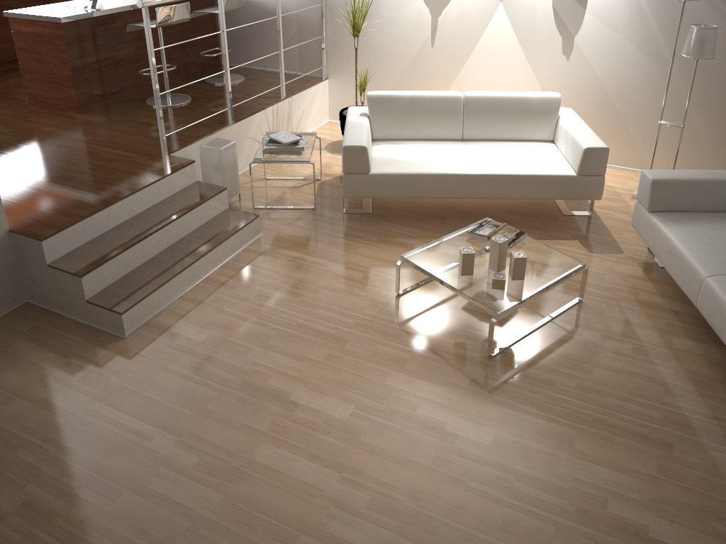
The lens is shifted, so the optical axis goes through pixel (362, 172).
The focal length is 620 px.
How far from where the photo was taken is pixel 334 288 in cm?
360

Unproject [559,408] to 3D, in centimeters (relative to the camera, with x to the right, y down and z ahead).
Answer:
(87, 104, 274)

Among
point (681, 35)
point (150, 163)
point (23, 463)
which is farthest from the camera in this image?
point (681, 35)

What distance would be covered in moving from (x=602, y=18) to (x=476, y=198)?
189cm

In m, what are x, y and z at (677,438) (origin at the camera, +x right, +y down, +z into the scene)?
(1.31, 1.11, 2.59)

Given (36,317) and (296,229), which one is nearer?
(36,317)

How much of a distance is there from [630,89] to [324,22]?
2.82 m

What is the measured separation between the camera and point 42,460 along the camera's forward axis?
8.16ft

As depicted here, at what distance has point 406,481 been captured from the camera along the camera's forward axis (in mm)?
2398

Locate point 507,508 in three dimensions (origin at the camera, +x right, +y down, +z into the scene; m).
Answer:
(0.53, 1.24, 2.29)

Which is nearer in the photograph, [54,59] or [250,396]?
[250,396]

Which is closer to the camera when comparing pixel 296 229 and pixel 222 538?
pixel 222 538

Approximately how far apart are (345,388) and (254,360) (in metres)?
0.49

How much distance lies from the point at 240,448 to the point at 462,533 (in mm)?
931

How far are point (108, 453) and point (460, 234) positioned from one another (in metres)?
2.13

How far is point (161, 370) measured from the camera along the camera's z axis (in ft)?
9.73

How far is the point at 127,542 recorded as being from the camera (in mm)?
2170

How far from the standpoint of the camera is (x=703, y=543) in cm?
216

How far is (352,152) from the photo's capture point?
413 centimetres

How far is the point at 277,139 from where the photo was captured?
14.6ft

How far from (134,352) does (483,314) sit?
1.82 meters

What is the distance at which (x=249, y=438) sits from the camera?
259 cm

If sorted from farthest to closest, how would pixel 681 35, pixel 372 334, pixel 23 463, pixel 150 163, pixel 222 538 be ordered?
pixel 681 35, pixel 150 163, pixel 372 334, pixel 23 463, pixel 222 538
